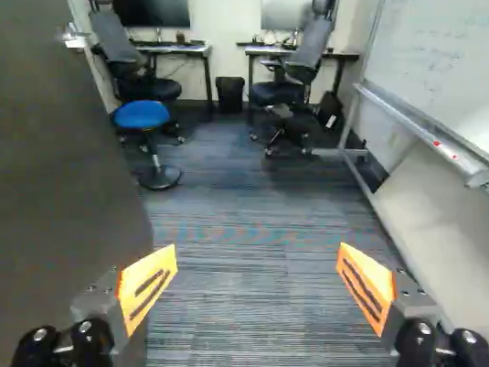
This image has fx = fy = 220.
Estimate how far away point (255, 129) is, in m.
2.57
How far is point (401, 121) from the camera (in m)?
1.10
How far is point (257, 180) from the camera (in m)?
1.79
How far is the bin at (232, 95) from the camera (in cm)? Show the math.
Real span ~ 31.4 cm
Edge pixels: (218, 95), (242, 95)
Apparent span = 242 - 218 = 24 px
Distance = focal length * real span / apparent span = 220 * 31.4 / 24 = 287.8 cm
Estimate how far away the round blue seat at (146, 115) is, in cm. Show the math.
Real span ~ 31.2 cm
Edge pixels: (115, 115), (168, 115)
Apparent span = 168 - 115 = 53 px
Distance = focal length * real span / apparent span = 220 * 31.2 / 53 = 129.5 cm
